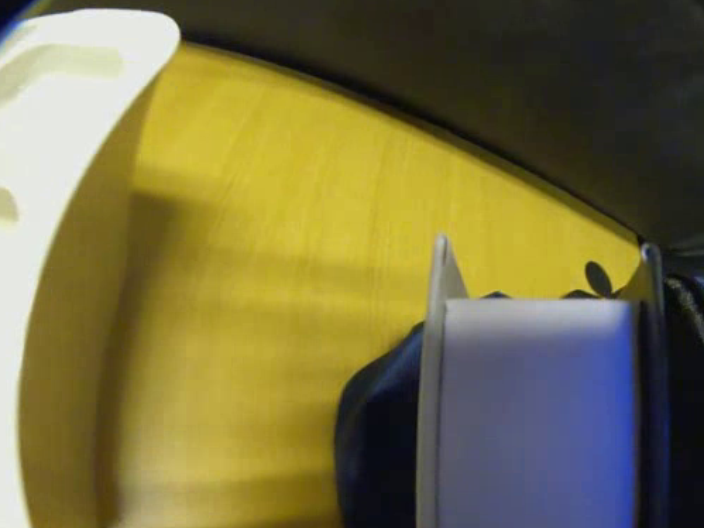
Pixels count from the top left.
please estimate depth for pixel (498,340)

6.5 cm

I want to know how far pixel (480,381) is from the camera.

6.3 cm

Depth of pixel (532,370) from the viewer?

6.1 cm

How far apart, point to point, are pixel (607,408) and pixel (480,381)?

2.0 cm

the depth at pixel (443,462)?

6.0 cm

